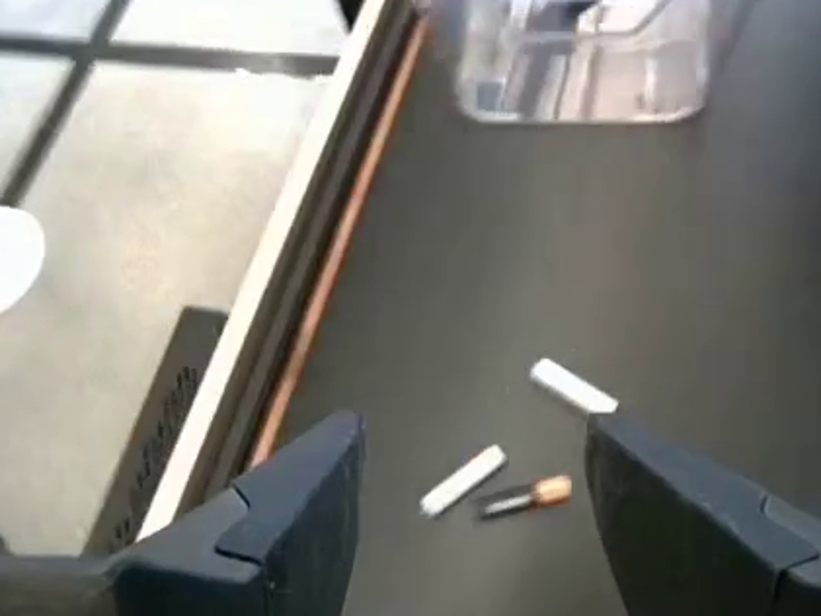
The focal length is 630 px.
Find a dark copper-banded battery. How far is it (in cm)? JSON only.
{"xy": [547, 492], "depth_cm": 29.5}
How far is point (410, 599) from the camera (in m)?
0.290
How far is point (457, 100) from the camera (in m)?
0.395
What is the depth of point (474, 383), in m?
0.326
